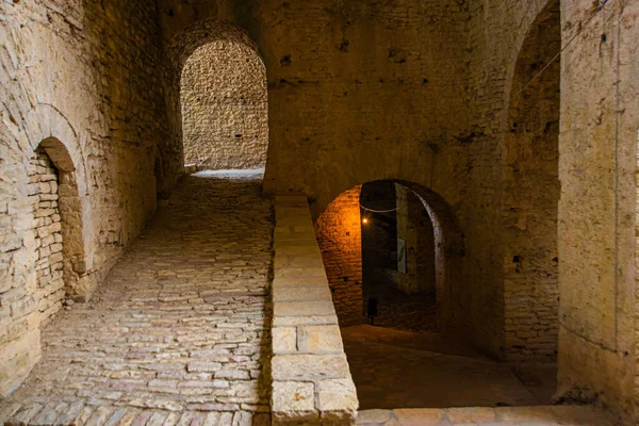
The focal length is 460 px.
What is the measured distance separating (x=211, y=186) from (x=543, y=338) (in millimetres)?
6286

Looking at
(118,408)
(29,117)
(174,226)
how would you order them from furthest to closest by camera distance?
(174,226)
(29,117)
(118,408)

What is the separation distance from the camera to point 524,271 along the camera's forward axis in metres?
7.20

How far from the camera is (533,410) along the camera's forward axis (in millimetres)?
4270

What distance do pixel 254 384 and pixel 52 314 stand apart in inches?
101

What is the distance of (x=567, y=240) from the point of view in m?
4.73

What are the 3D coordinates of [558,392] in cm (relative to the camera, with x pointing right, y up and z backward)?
(247, -186, -479)

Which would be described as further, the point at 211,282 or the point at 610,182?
the point at 211,282

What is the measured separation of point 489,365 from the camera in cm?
707

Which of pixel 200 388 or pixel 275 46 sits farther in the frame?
pixel 275 46

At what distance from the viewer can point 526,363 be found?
7.23 meters

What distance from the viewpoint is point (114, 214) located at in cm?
608

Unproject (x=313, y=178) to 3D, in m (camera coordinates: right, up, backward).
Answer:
(-0.10, 0.60, -8.00)

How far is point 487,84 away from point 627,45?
359cm

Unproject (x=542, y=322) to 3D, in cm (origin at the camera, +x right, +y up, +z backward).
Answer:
(351, -172, -727)

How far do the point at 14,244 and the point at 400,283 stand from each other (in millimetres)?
12806

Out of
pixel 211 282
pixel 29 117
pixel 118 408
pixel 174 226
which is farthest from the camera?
pixel 174 226

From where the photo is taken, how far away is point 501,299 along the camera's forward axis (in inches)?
288

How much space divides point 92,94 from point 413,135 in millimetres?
5028

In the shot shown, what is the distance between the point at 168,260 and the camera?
5949 mm

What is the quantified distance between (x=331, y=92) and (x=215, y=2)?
244 cm

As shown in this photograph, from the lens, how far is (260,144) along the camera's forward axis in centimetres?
1370
